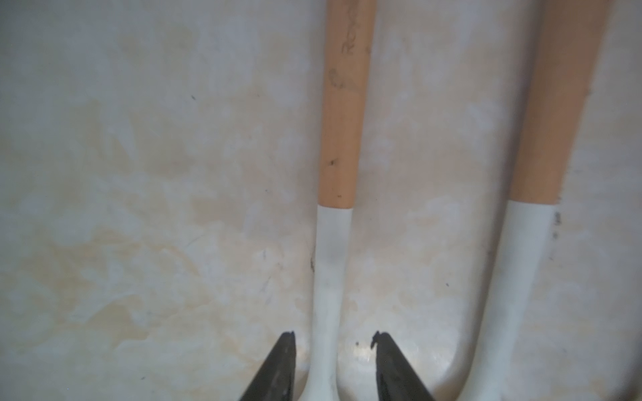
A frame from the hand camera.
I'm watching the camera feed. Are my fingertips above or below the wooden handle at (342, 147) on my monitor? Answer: In the camera image, the fingertips are below the wooden handle at (342, 147).
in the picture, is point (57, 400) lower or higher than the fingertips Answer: In the picture, point (57, 400) appears lower than the fingertips.
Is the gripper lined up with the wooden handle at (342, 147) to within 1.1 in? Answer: nope
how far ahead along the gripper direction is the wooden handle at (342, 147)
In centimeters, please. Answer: About 3.6 cm, forward only.
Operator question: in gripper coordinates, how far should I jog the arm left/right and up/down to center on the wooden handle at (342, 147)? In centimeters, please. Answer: Shift 0.6 cm to the right and 6.8 cm up.
